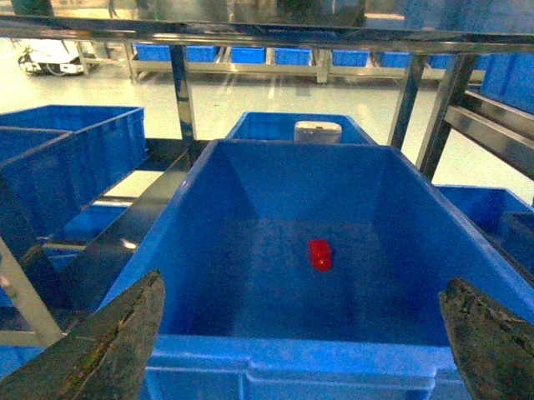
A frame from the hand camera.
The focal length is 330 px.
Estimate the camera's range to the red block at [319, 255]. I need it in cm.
55.7
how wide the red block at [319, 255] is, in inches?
1.5
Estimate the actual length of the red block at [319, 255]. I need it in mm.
57
